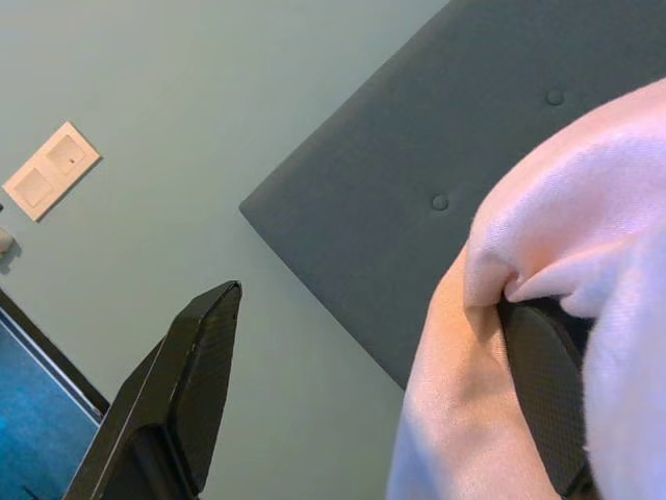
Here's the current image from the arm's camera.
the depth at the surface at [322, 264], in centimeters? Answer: 60.4 cm.
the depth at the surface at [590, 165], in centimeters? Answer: 7.3 cm.
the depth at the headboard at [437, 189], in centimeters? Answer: 59.9 cm.
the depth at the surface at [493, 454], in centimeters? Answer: 8.8 cm.
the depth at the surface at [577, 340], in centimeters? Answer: 7.1 cm.
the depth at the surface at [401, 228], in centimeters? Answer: 60.0 cm.
